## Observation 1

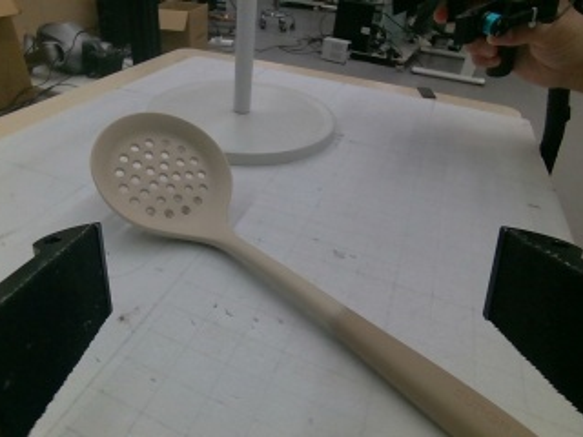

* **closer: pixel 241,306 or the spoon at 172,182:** pixel 241,306
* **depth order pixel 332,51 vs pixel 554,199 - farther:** pixel 332,51
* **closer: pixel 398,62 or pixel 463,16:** pixel 463,16
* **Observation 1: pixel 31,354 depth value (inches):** 2.4
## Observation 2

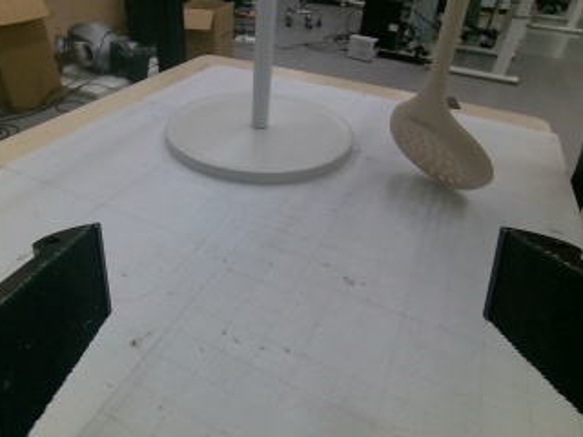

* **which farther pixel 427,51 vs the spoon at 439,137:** pixel 427,51
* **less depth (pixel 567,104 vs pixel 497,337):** pixel 497,337
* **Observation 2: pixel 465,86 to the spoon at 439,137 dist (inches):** 112.2
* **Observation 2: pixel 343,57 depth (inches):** 125.0
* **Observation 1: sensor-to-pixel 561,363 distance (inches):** 3.1
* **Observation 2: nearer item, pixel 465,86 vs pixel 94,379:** pixel 94,379
